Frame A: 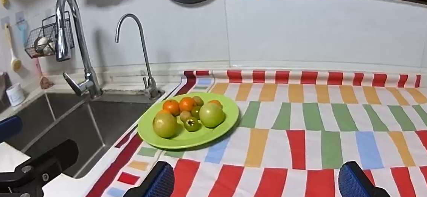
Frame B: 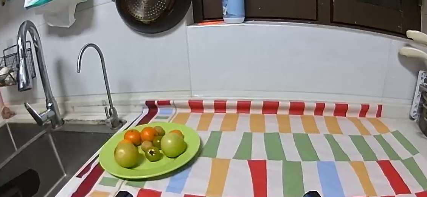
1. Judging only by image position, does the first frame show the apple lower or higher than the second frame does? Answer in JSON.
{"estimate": "higher"}
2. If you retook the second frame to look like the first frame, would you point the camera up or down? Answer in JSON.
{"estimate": "down"}
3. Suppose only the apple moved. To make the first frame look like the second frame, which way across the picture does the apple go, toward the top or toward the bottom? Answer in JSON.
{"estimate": "toward the bottom"}
